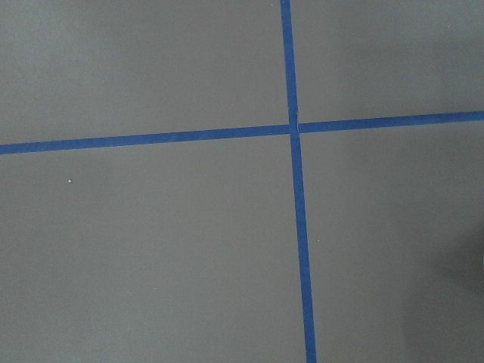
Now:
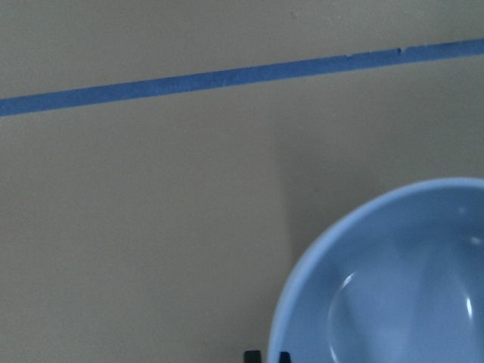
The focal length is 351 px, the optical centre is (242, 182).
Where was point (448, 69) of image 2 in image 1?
out of view
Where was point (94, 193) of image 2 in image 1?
[374, 178]
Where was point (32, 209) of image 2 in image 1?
[339, 184]
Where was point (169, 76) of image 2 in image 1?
[420, 114]
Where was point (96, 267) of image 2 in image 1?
[373, 219]
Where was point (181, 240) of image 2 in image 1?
[421, 208]
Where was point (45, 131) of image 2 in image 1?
[348, 141]
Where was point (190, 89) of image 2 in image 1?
[431, 122]
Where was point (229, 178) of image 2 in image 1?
[451, 175]
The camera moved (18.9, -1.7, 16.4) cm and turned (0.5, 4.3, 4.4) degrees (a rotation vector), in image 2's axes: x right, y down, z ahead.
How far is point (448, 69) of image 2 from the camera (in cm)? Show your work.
Same point in image 1: out of view, so can't triangulate
Depth by eye ~ 20.9 cm
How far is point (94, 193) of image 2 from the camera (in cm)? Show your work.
Same point in image 1: (374, 178)
Lens distortion: small
Corrected for the turn = (374, 178) rotated by (-0.5, -4.3, -4.4) degrees = (344, 172)
Disparity in x = 344 - 94 = 250 px
Pixels from centre = 344 - 242 = 102 px
Depth = (focal length * move right - pixels from centre * move ahead) / disparity = (351 * 18.9 - 102 * 16.4) / 250 = (6633.9 - 1672.8) / 250 = 4961.1 / 250 = 19.8 cm
